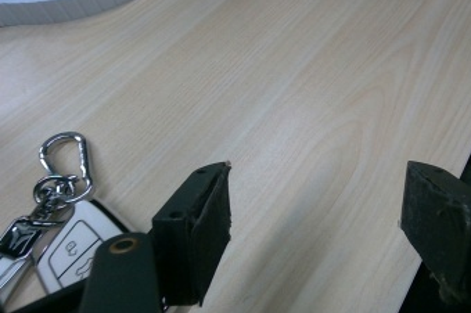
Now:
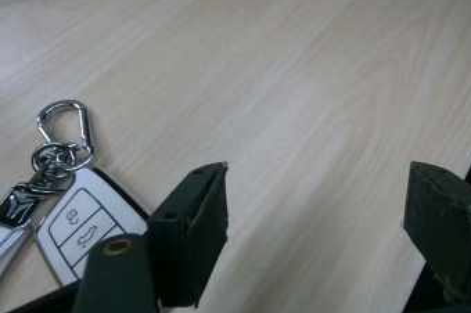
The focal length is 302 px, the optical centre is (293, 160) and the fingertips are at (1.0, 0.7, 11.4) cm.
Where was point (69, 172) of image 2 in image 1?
[69, 204]
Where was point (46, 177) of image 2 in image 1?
[47, 209]
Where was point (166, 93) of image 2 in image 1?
[162, 123]
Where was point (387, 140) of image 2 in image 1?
[373, 166]
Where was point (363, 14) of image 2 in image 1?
[351, 42]
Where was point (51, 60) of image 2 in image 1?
[53, 93]
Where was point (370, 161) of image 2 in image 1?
[356, 188]
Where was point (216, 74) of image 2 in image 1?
[210, 103]
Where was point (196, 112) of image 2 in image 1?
[190, 142]
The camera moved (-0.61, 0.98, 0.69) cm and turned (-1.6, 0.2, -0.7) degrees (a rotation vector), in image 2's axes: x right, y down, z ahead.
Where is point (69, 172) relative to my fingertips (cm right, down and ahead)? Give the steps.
Match in image 1: (69, 204)
Lens distortion: small
Corrected for the turn = (69, 204) rotated by (1.6, -0.2, 0.7) degrees = (68, 193)
Parallax in y = 193 - 172 = 21 px
Pixels from centre = 193 - 160 = 33 px
Depth = (focal length * move down - pixels from centre * move ahead) / parallax = (302 * 0.98 - 33 * 0.69) / 21 = (295.96 - 22.77) / 21 = 273.19 / 21 = 13.0 cm
Right of the camera: about -9.8 cm
Down from the camera: about 0.5 cm
Offset = (right, down, depth) - fingertips = (-9.8, 0.5, 13.0) - (1.0, 0.7, 11.4) = (-10.8, -0.2, 1.6) cm
Between the fingers? no
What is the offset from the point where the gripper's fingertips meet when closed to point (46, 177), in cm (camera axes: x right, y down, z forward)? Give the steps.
Match in image 1: (47, 209)
Lens distortion: small
Corrected for the turn = (47, 209) rotated by (1.6, -0.2, 0.7) degrees = (46, 198)
Parallax in y = 198 - 177 = 21 px
Pixels from centre = 198 - 160 = 38 px
Depth = (focal length * move down - pixels from centre * move ahead) / parallax = (302 * 0.98 - 38 * 0.69) / 21 = (295.96 - 26.22) / 21 = 269.74 / 21 = 12.8 cm
Right of the camera: about -10.6 cm
Down from the camera: about 0.7 cm
Offset = (right, down, depth) - fingertips = (-10.6, 0.7, 12.8) - (1.0, 0.7, 11.4) = (-11.6, 0.0, 1.4) cm
Between the fingers? no
